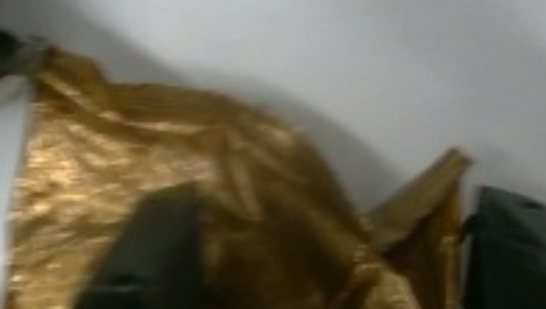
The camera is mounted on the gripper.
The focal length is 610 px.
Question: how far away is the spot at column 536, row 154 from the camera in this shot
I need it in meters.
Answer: Roughly 0.115 meters.

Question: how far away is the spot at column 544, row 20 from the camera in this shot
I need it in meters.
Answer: Roughly 0.117 meters.

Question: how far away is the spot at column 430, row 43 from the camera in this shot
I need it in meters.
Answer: Roughly 0.119 meters.

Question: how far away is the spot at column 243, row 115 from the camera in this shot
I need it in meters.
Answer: Roughly 0.089 meters.

